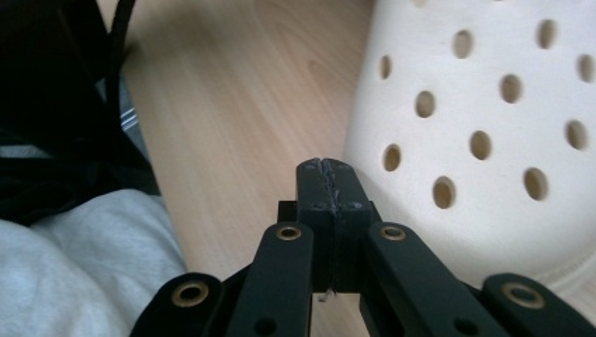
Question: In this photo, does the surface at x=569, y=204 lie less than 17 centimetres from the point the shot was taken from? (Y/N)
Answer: Y

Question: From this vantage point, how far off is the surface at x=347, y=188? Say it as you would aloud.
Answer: Nine centimetres

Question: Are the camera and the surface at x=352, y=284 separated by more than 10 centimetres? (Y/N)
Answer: N

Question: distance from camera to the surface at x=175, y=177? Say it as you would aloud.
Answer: Nineteen centimetres

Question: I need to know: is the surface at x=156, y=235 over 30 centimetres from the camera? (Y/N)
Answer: N

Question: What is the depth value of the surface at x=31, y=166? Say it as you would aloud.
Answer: Twenty-two centimetres

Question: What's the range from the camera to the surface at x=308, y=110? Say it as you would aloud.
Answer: Nineteen centimetres

